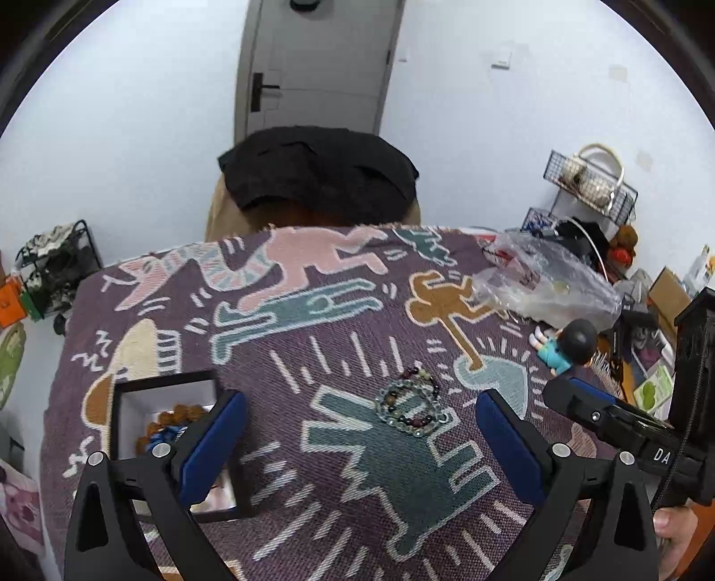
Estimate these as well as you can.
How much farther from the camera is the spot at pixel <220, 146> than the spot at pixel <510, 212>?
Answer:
around 11.9 in
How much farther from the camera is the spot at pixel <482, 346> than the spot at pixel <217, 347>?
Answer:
around 2.5 in
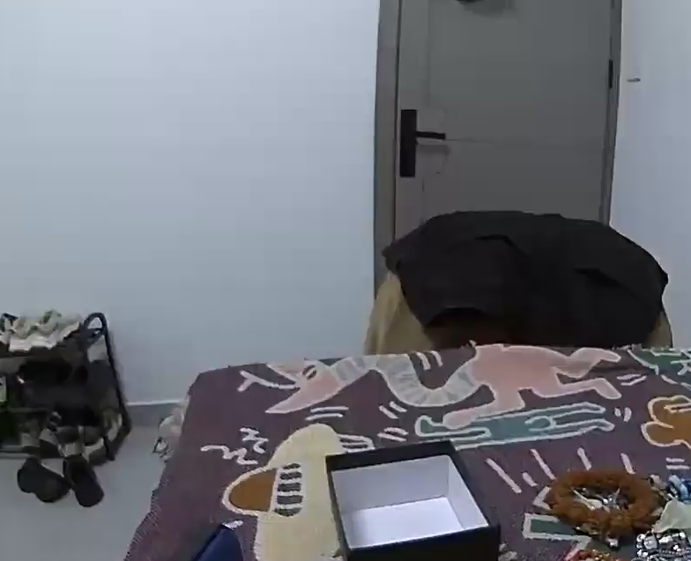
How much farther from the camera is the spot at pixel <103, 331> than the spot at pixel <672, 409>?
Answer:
around 52.7 in
